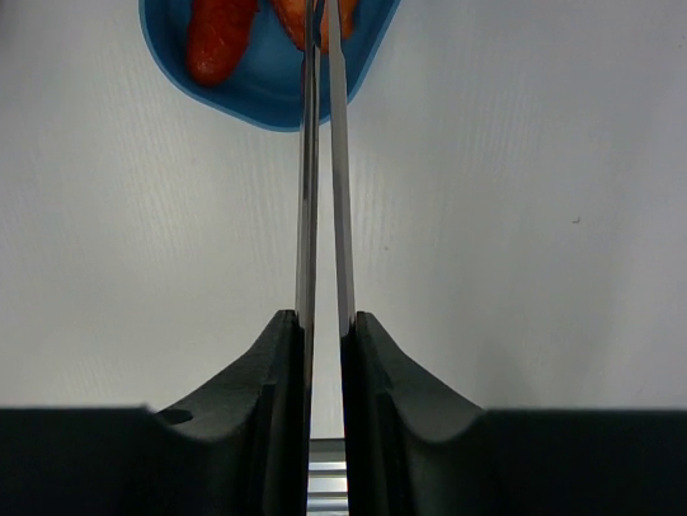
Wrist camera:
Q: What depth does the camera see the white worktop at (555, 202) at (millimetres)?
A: About 303 millimetres.
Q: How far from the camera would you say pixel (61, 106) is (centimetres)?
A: The depth is 26.6 centimetres.
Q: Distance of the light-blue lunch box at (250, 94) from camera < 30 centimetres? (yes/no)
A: Yes
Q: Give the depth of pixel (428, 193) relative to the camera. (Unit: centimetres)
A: Maybe 29.8 centimetres.
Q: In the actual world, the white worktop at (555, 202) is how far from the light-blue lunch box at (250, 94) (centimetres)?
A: ~19.0 centimetres
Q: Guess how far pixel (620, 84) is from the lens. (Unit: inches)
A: I'd estimate 10.6 inches.
